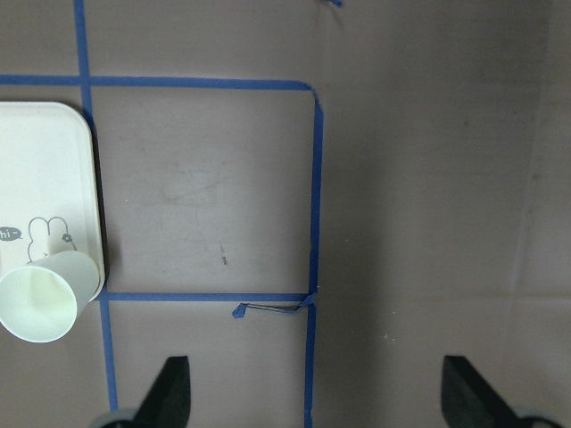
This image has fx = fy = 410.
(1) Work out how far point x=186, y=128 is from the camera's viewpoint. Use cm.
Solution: Point x=186, y=128 sits about 43.6 centimetres away.
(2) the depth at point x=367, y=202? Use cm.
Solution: About 46.2 centimetres.
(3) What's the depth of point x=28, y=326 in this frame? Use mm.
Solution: 406 millimetres, roughly.
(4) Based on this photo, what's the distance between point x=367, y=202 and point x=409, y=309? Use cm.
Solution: Looks like 14.2 centimetres.
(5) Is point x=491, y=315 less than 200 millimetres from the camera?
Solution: no
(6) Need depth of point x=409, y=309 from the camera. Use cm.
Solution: Maybe 49.3 centimetres.
